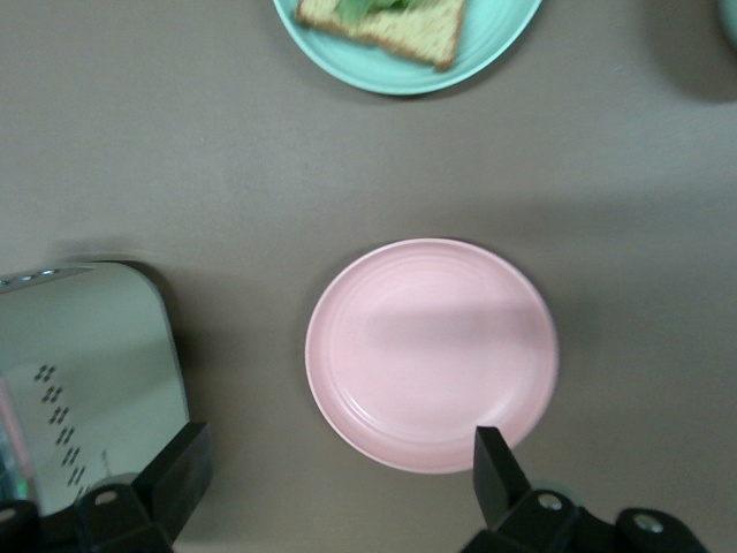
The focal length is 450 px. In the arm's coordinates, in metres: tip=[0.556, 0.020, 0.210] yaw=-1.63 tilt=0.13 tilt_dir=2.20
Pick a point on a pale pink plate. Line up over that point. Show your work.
Pale pink plate: at (431, 354)
Going straight down, the gripper lands at: (384, 313)
Error right in the picture: about 0.038 m
Error up in the picture: about -0.036 m
Picture right, in the arm's axes = (cos(yaw), sin(yaw)) = (cos(-1.63), sin(-1.63)) = (-0.059, -0.998)
Picture up, in the arm's axes = (-sin(yaw), cos(yaw)) = (0.998, -0.059)
Move = error right * picture right + error up * picture up = 0.038 * (-0.059, -0.998) + (-0.036) * (0.998, -0.059) = (-0.038, -0.036) m
Goal = tip + move = (0.556, 0.020) + (-0.038, -0.036) = (0.518, -0.016) m
Distance to move = sqrt((-0.038)^2 + (-0.036)^2) = 0.052 m
Lined up before the move (within 0.02 m)? 0.052 >= 0.02, so no
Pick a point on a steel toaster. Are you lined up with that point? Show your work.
Steel toaster: at (85, 368)
Going straight down, the gripper lands at: (384, 313)
Error right in the picture: about -0.183 m
Error up in the picture: about -0.009 m
Picture right, in the arm's axes = (cos(yaw), sin(yaw)) = (cos(-1.63), sin(-1.63)) = (-0.059, -0.998)
Picture up, in the arm's axes = (-sin(yaw), cos(yaw)) = (0.998, -0.059)
Move = error right * picture right + error up * picture up = -0.183 * (-0.059, -0.998) + (-0.009) * (0.998, -0.059) = (0.002, 0.183) m
Goal = tip + move = (0.556, 0.020) + (0.002, 0.183) = (0.558, 0.203) m
Distance to move = sqrt(0.002^2 + 0.183^2) = 0.183 m
Lined up (within 0.02 m)? 0.183 >= 0.02, so no
